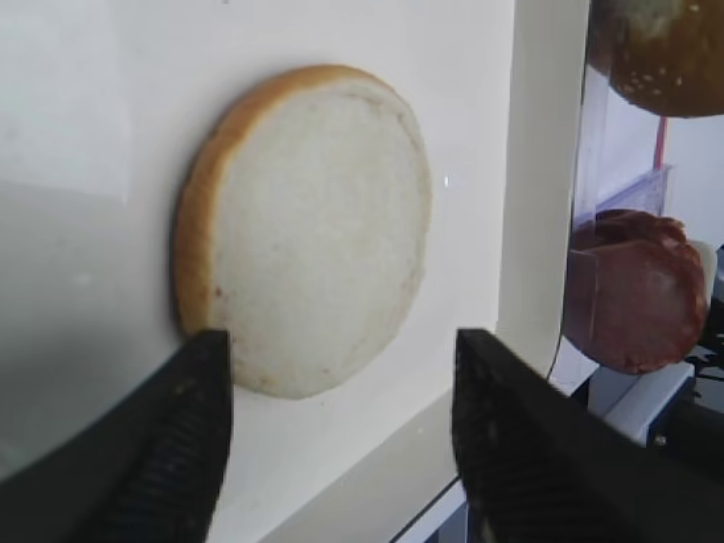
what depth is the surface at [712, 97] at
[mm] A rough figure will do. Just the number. 228
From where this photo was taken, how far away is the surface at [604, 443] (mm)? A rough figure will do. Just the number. 80
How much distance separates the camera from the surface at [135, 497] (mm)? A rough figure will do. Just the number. 70
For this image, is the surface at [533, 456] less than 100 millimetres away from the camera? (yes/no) yes
